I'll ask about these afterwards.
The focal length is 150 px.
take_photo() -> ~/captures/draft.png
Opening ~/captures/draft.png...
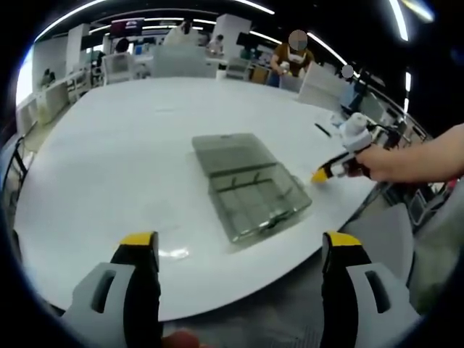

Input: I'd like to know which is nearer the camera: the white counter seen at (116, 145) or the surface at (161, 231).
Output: surface at (161, 231)
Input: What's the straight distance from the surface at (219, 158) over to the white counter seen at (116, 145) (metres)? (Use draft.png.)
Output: 0.283
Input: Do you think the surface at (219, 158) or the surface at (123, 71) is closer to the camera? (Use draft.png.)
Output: surface at (219, 158)
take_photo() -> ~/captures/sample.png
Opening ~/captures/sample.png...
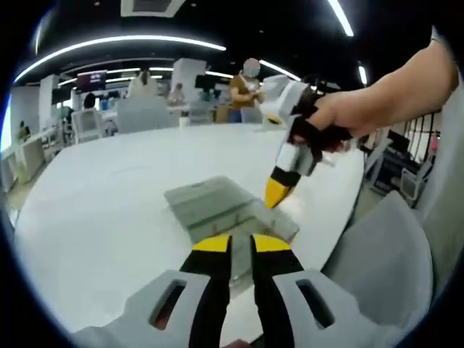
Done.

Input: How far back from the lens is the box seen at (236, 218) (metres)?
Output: 0.297
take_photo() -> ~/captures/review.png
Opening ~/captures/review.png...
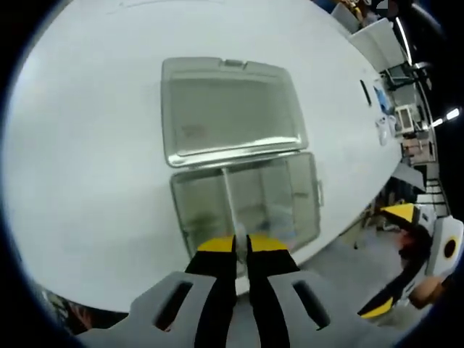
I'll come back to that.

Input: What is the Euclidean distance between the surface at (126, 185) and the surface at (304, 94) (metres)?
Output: 0.310
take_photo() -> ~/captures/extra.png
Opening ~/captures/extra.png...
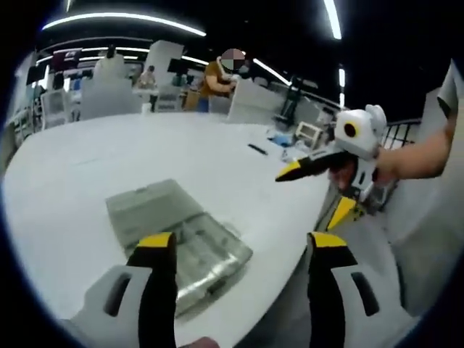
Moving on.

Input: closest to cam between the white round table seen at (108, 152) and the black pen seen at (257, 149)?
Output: white round table
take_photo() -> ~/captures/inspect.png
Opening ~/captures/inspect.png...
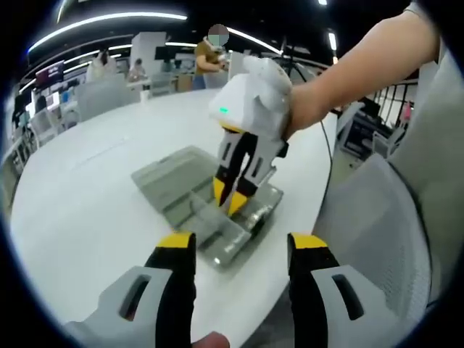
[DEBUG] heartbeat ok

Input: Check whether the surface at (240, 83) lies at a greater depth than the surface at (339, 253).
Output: no
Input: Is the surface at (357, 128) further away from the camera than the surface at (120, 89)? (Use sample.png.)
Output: no
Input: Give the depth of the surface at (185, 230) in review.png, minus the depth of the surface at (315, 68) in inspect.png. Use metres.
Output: -3.462
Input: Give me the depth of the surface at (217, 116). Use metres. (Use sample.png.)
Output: 4.109
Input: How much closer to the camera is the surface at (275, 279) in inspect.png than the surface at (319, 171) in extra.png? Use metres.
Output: 0.062
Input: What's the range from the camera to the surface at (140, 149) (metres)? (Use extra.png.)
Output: 0.470
